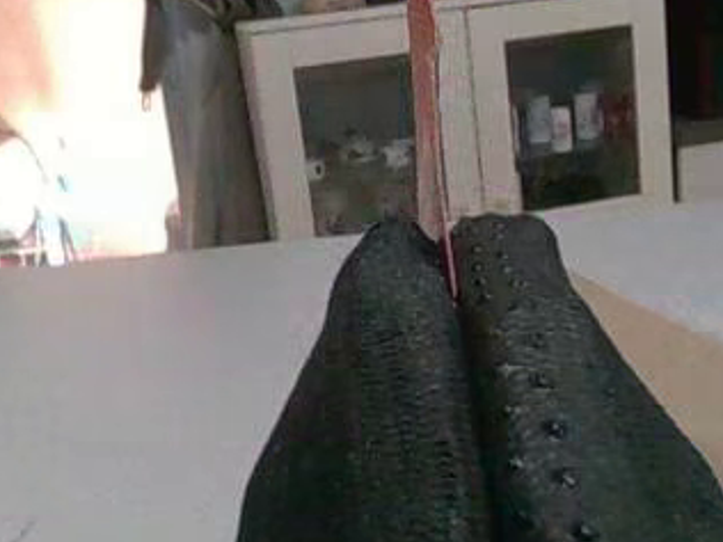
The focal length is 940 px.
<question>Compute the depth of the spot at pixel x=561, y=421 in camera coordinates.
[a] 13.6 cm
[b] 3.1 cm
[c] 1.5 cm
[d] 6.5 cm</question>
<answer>d</answer>
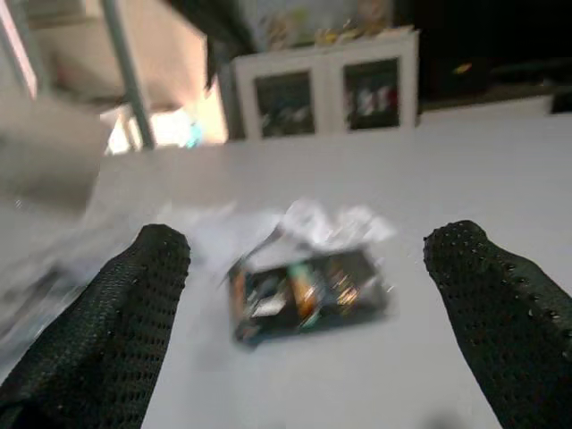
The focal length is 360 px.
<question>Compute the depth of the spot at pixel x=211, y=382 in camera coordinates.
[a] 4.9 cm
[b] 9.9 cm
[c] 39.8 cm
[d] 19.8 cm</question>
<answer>d</answer>
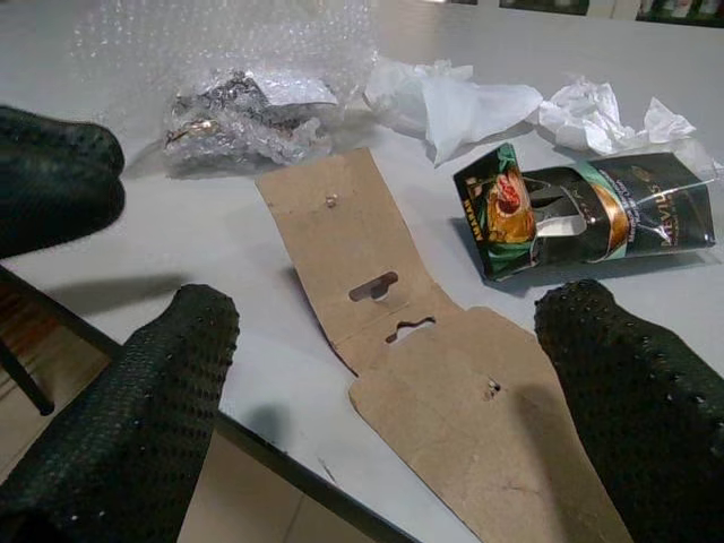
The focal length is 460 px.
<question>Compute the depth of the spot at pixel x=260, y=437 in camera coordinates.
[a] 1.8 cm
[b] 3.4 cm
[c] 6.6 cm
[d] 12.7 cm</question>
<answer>d</answer>
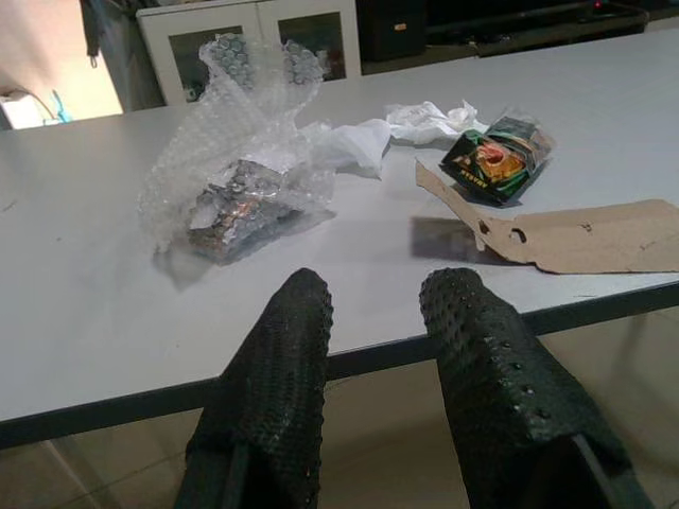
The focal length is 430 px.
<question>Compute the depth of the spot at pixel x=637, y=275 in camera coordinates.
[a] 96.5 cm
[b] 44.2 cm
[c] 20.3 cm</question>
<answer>c</answer>
